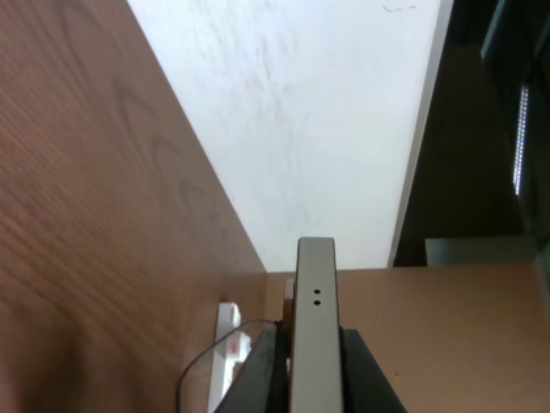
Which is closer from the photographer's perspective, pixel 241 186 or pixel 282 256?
pixel 241 186

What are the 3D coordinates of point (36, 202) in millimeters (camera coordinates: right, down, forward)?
(-184, -3, 350)

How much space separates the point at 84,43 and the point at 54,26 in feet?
0.136

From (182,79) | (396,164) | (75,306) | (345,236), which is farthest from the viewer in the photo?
(345,236)

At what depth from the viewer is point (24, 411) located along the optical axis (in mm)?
337

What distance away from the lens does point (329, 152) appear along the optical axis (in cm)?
74.3

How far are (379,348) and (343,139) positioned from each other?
2.145 feet

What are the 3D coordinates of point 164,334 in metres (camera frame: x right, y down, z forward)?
(-0.144, 0.169, 0.582)

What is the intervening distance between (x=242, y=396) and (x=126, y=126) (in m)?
0.469

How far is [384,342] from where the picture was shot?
111.6 centimetres

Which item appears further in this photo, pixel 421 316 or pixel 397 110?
pixel 421 316

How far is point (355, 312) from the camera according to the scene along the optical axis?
1.175 metres

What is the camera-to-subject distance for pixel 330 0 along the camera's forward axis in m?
0.473

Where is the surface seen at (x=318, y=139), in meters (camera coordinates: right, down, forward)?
(0.075, -0.112, 0.713)

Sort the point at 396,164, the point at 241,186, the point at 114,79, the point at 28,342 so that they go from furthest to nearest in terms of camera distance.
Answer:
the point at 241,186 → the point at 396,164 → the point at 114,79 → the point at 28,342

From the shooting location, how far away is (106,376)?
1.457ft

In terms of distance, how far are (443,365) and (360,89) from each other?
0.797 metres

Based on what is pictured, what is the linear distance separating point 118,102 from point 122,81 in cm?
2.7

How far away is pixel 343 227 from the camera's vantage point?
1016mm

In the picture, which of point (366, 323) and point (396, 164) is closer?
point (396, 164)

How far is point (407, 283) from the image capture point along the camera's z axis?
46.46 inches

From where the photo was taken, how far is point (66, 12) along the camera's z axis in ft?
1.272

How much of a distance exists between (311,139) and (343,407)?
0.662 meters
